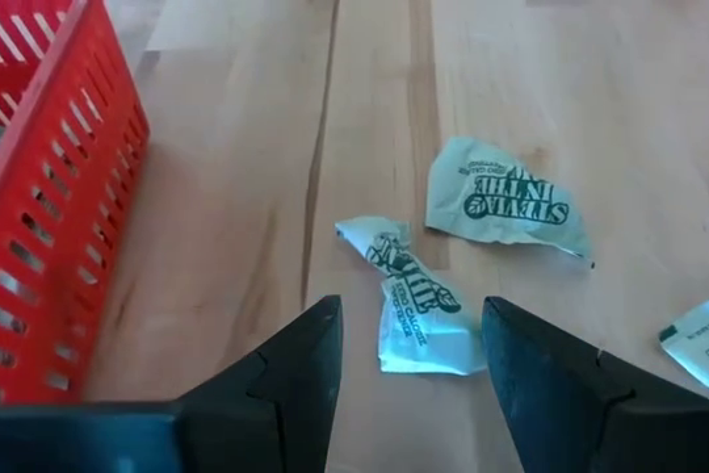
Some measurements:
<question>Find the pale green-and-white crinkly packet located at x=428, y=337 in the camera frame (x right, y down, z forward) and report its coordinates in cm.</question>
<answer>(1.3, 2.4, 10.8)</answer>
